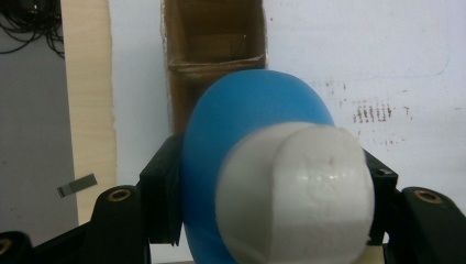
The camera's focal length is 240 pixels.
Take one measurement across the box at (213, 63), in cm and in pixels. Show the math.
Real size: about 10.3 cm
Edge pixels: (166, 66), (265, 61)
Size in the image = sqrt((265 - 166)^2 + (66 - 61)^2) = 99 px
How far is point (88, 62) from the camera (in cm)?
41.5
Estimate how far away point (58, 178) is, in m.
1.061
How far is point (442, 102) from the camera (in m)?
0.433
